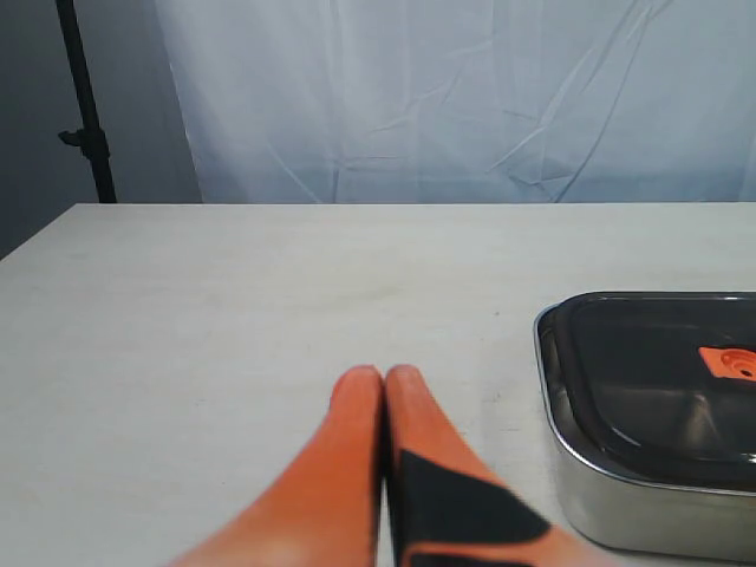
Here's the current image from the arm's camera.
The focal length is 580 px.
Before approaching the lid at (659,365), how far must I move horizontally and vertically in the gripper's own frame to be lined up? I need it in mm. To line the gripper up with the lid at (659,365) in its own frame, it should move 151 mm to the right and 94 mm down.
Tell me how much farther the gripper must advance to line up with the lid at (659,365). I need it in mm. The approach-axis offset between the TCP and the lid at (659,365) is 175 mm.
